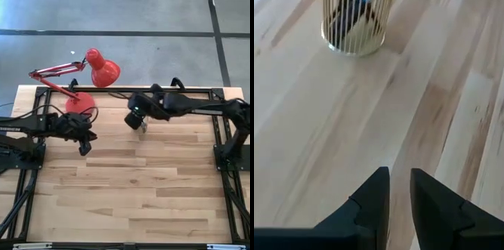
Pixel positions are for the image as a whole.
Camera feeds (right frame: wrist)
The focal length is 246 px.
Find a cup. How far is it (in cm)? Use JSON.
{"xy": [356, 27], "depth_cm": 26.3}
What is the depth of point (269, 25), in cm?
28.8
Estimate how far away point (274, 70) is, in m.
0.267
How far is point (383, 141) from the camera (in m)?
0.258
